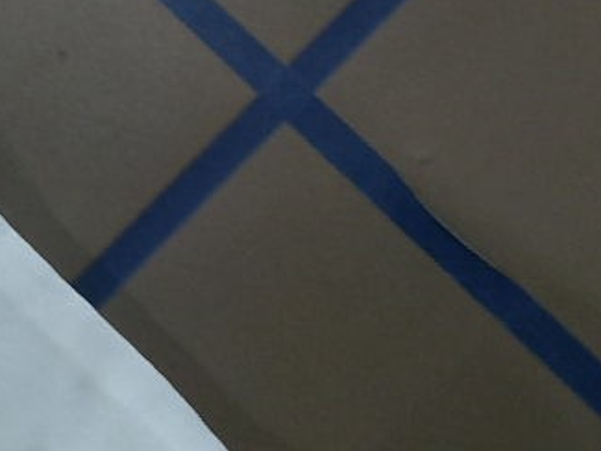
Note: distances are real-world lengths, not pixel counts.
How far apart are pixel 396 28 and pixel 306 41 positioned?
0.02 meters

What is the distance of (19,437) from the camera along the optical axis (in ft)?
0.68

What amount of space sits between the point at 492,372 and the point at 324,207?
57 millimetres

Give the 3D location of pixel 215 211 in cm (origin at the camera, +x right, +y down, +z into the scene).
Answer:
(-2.2, -0.4, 21.9)

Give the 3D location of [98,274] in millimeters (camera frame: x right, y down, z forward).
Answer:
(-52, 13, 218)

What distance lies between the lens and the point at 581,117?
0.716 ft

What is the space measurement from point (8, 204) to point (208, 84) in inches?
2.44

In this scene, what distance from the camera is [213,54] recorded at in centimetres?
22.3

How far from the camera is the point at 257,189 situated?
21.9cm

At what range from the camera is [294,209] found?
0.22 m

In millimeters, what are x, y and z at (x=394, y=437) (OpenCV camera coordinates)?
(23, 51, 212)

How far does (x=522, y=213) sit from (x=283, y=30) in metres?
0.07

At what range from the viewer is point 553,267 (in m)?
0.21

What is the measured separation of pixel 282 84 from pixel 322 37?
1.6 cm

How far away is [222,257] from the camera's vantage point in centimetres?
21.8

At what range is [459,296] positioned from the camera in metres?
0.21

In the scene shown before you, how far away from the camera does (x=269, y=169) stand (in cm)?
21.9

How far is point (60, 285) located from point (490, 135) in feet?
0.38
